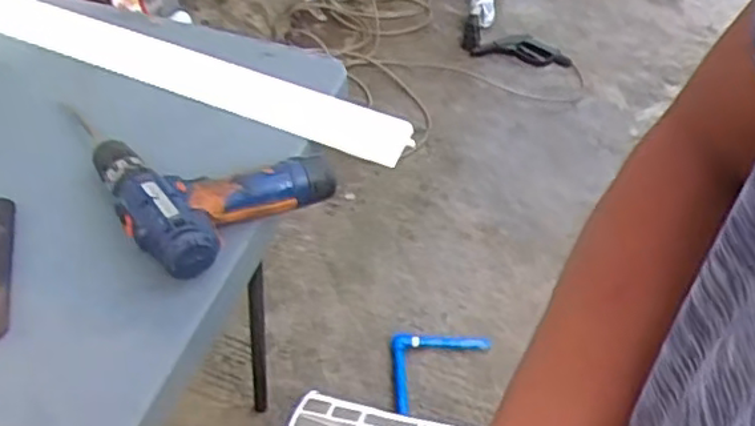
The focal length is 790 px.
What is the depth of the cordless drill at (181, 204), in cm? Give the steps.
Edges: (84, 129), (335, 178)
Physical size ~ 25.3 cm
Size in the image = sqrt((335 - 84)**2 + (178 - 129)**2) = 256 px
Distance = focal length * physical size / size in the image = 790 * 25.3 / 256 = 78.1 cm
